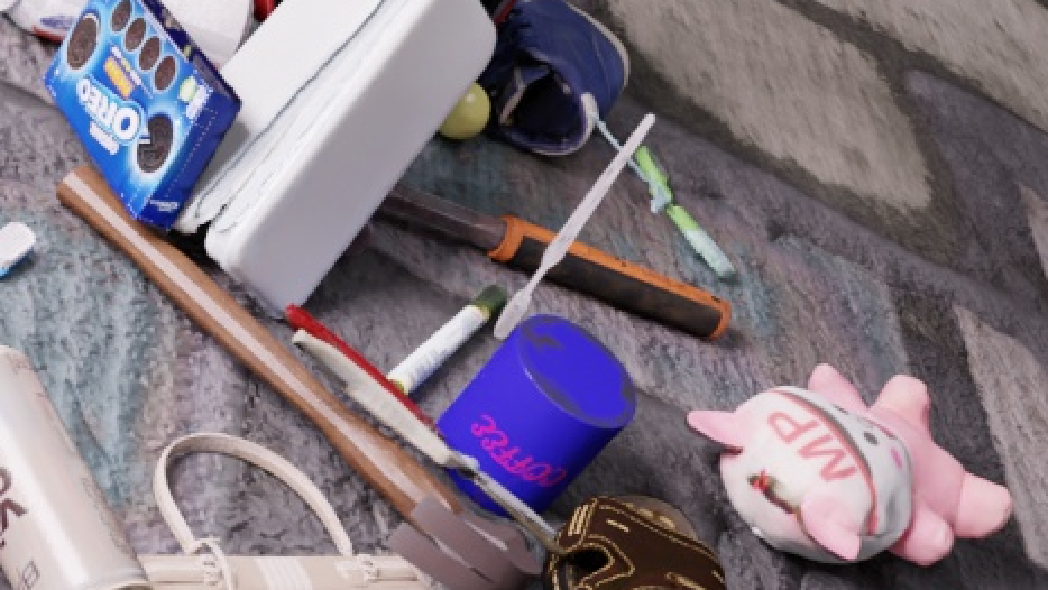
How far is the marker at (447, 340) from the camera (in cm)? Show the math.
Edge pixels: (396, 387), (508, 291)
True size parallel to the image plane ~ 8.6 cm
Apparent size = sqrt((508 - 396)**2 + (387 - 291)**2) = 148 px
Focal length ~ 2060 px
Depth = focal length * true size / apparent size = 2060 * 8.6 / 148 = 119.7 cm
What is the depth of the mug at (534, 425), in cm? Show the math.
Edge pixels: (600, 341), (488, 474)
True size parallel to the image plane ~ 9.7 cm
Apparent size = sqrt((600 - 488)**2 + (474 - 341)**2) = 174 px
Depth = focal length * true size / apparent size = 2060 * 9.7 / 174 = 114.8 cm
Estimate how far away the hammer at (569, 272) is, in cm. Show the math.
Edge pixels: (389, 196), (728, 324)
True size parallel to the image plane ~ 23.0 cm
Apparent size = sqrt((728 - 389)**2 + (324 - 196)**2) = 362 px
Depth = focal length * true size / apparent size = 2060 * 23.0 / 362 = 130.9 cm
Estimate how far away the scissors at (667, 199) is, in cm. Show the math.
Edge pixels: (586, 95), (724, 279)
True size parallel to the image plane ~ 15.7 cm
Apparent size = sqrt((724 - 586)**2 + (279 - 95)**2) = 230 px
Depth = focal length * true size / apparent size = 2060 * 15.7 / 230 = 140.6 cm
